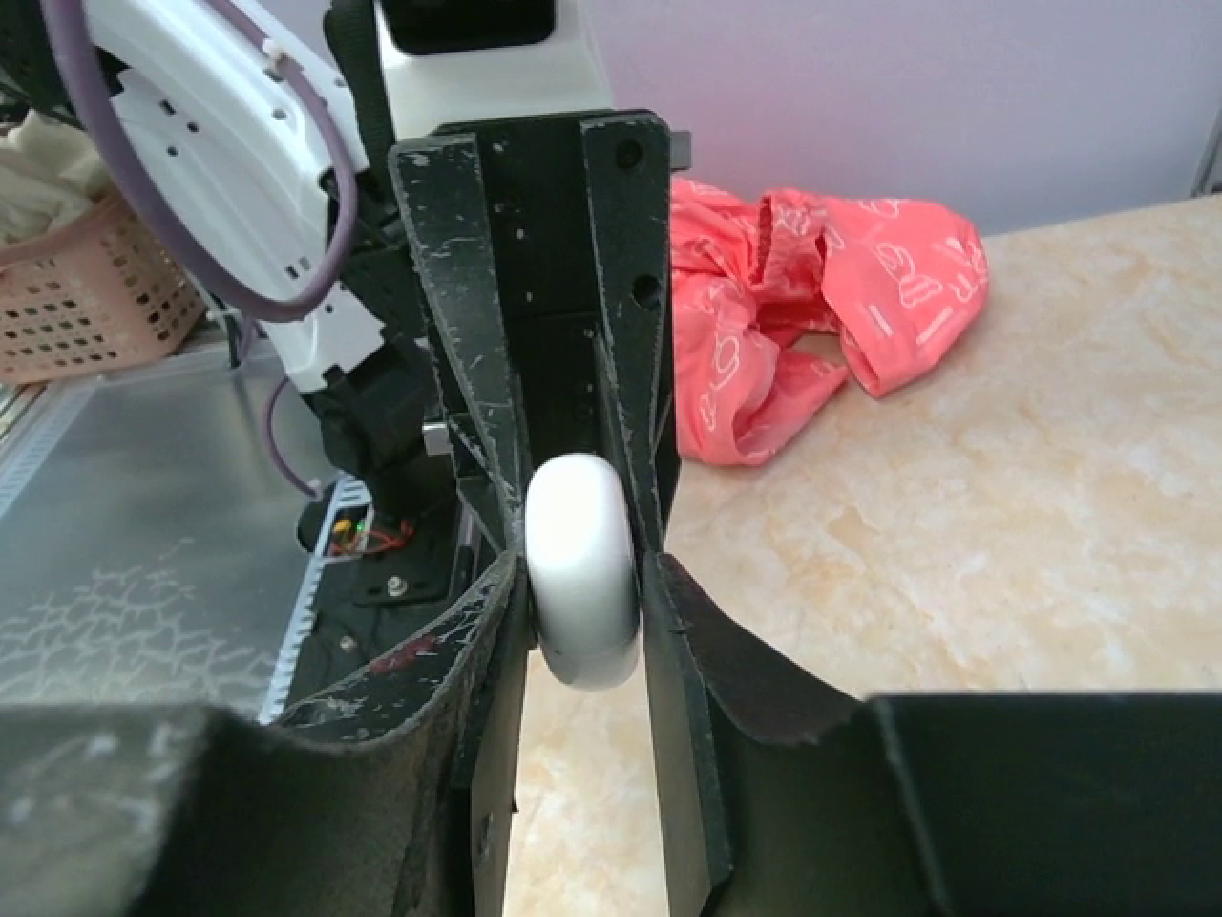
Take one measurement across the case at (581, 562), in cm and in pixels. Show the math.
Physical span ≈ 4.5 cm
Opposite edges: (566, 456), (599, 689)
Span in pixels = √((599 - 566)² + (689 - 456)²) = 235 px
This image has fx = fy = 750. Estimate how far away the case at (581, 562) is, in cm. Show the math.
Distance = focal length × physical span / span in pixels = 750 × 4.5 / 235 = 14.4 cm
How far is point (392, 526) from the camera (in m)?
0.571
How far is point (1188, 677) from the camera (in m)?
0.393
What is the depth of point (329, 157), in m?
0.329
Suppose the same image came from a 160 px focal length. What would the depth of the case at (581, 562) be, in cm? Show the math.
Distance = focal length × physical span / span in pixels = 160 × 4.5 / 235 = 3.1 cm
